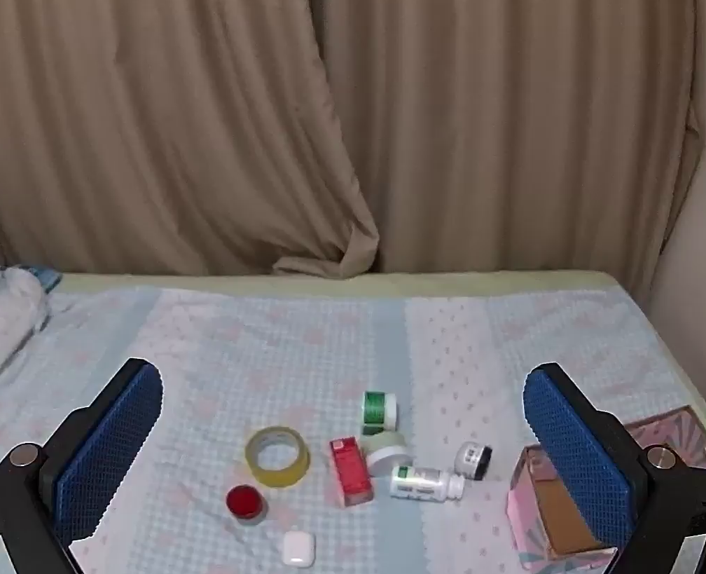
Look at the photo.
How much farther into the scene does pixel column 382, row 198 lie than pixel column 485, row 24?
25.5 centimetres
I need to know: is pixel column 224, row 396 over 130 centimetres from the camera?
no
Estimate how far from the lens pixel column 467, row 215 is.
98.6 centimetres
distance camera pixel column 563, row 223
99.6 centimetres
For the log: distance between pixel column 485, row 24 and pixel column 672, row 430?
83.2 centimetres
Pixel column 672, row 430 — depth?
49.5 centimetres
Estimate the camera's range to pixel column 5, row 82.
78.2 centimetres
